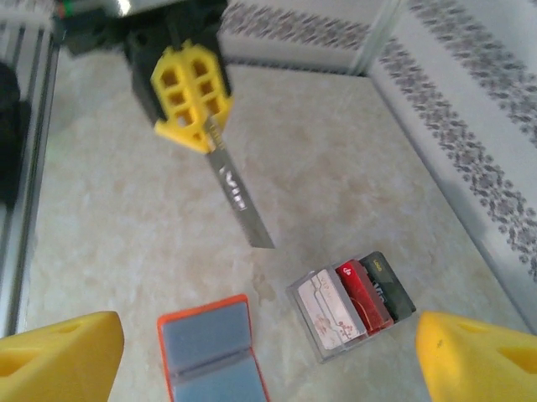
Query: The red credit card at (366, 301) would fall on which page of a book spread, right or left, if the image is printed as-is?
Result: right
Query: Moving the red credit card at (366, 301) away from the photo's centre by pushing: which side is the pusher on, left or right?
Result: left
